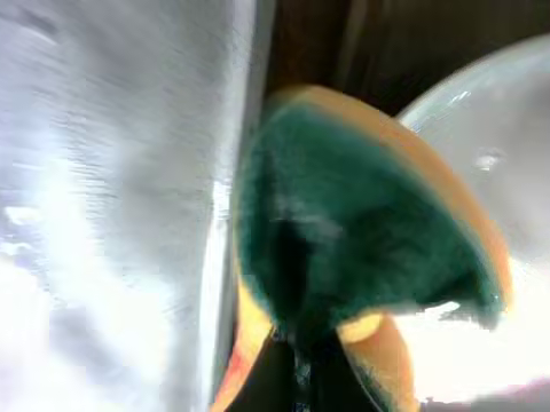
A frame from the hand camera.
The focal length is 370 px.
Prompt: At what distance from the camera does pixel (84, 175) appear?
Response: 14.2 centimeters.

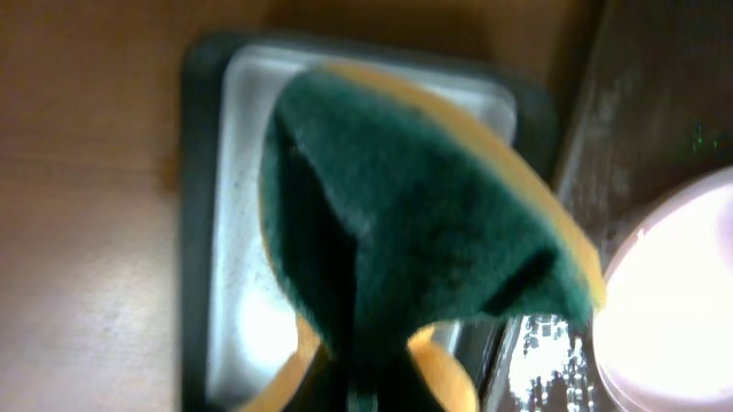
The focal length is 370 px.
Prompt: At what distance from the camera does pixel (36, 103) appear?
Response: 24.6 centimeters.

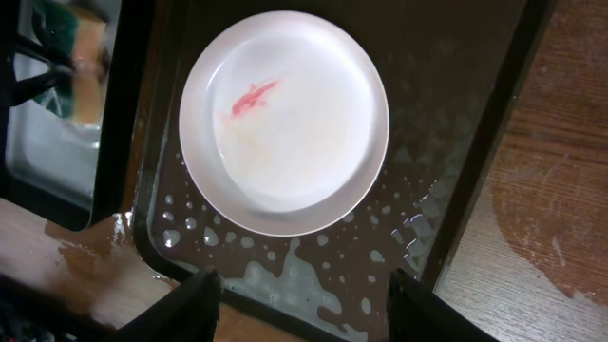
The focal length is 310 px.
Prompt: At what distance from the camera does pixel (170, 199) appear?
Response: 32.5 centimeters.

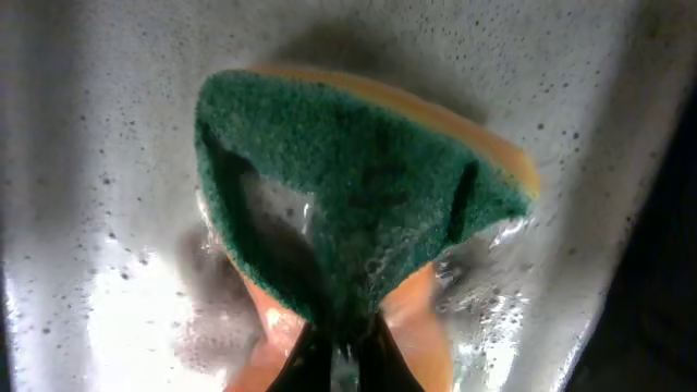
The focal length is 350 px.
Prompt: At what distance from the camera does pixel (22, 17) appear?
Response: 8.3 centimeters.

